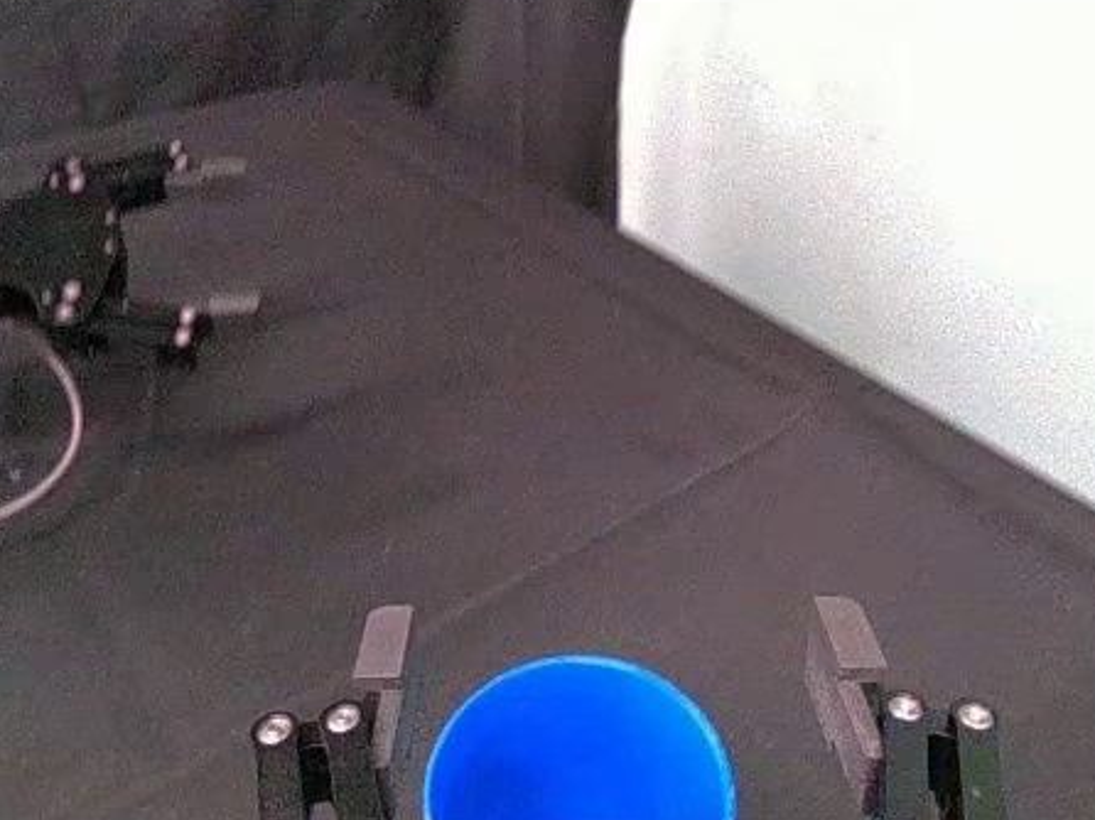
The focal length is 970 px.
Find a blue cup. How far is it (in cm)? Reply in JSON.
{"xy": [573, 745], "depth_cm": 24.2}
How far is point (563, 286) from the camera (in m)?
0.555
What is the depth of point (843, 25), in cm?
74.7
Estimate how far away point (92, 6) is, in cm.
72.6
